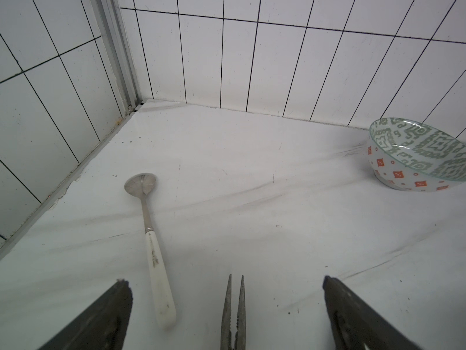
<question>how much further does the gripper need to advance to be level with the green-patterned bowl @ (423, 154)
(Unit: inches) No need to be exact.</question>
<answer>8 inches.</answer>
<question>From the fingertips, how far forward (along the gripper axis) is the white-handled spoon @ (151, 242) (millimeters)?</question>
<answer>86 millimeters.</answer>
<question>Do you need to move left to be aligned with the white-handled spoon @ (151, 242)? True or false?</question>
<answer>True.</answer>
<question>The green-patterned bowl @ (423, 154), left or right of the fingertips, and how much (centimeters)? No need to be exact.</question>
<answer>Right 29 centimeters.</answer>
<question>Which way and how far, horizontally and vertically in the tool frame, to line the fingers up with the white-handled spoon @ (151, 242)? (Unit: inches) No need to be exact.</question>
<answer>Left 3 inches; down 2 inches.</answer>
